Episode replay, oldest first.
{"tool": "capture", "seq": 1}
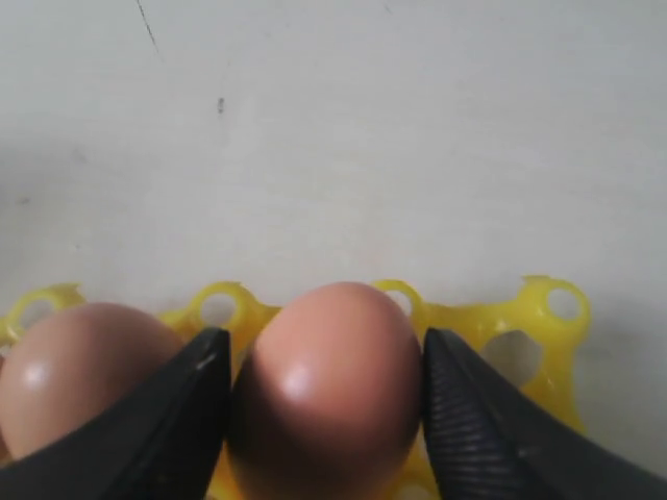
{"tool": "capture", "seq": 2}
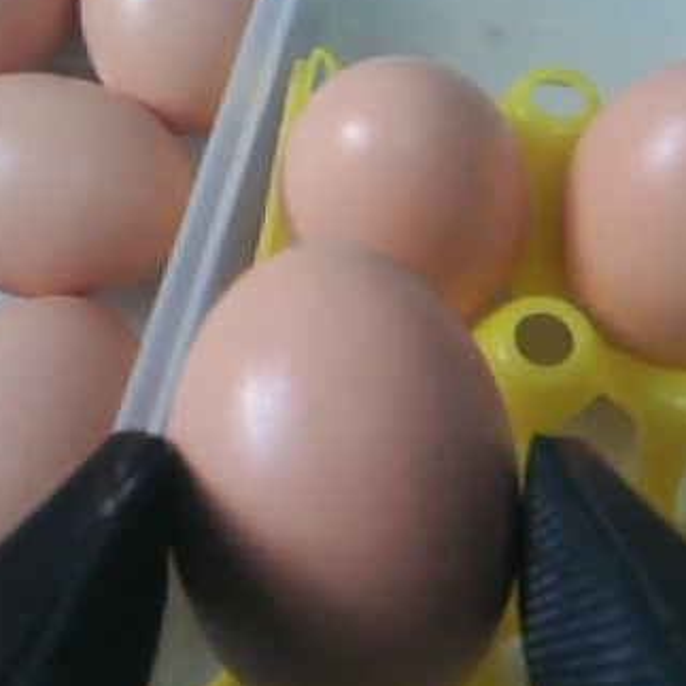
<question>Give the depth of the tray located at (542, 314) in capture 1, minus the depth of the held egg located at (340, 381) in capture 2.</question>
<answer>6.1 centimeters</answer>
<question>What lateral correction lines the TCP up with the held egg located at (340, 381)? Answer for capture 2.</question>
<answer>left 0.1 centimeters</answer>
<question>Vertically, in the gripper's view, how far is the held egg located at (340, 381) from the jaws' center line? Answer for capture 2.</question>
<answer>up 2.0 centimeters</answer>
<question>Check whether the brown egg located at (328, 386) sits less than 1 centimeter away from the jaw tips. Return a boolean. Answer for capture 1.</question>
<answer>false</answer>
